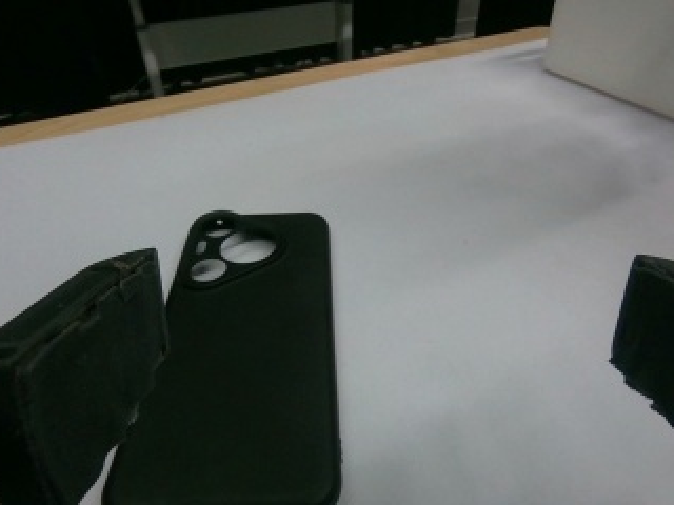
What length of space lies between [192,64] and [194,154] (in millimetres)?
1503

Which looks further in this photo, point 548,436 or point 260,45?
point 260,45

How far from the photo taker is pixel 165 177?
31.6 centimetres

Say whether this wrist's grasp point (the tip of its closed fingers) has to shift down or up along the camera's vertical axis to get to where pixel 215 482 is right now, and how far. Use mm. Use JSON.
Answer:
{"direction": "down", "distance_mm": 67}

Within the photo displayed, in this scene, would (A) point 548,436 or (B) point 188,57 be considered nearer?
(A) point 548,436

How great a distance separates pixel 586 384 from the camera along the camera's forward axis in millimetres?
186

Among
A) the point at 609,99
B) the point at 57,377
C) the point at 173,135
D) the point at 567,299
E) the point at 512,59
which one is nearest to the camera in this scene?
the point at 57,377

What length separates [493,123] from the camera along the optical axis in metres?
0.380

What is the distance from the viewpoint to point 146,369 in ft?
0.256

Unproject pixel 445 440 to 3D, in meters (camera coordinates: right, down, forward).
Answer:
(0.040, 0.070, 0.168)

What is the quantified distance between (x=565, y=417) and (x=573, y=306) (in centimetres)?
6.5

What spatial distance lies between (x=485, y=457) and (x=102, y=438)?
0.454 ft

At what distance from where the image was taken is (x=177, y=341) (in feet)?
0.636

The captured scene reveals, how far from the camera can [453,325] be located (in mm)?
212

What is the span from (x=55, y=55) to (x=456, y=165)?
5.323ft

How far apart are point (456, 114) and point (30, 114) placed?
6.001ft

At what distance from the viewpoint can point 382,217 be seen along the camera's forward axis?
0.278 m

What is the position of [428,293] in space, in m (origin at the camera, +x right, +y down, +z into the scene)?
(0.046, 0.020, 0.227)

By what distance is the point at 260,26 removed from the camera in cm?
167.5

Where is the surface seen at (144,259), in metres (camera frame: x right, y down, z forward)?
(-0.033, 0.001, 0.079)

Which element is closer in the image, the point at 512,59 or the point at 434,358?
the point at 434,358

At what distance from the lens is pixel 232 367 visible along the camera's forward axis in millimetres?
183

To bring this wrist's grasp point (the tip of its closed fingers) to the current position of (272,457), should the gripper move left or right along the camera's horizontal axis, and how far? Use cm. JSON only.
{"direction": "left", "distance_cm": 3.4}

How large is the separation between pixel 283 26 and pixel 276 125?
1534mm

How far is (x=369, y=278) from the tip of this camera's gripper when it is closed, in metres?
0.123

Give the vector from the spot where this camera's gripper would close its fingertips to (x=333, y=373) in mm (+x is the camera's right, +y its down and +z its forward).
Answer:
(-13, 41, 71)

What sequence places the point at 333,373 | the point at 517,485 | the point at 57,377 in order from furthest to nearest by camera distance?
the point at 333,373
the point at 517,485
the point at 57,377
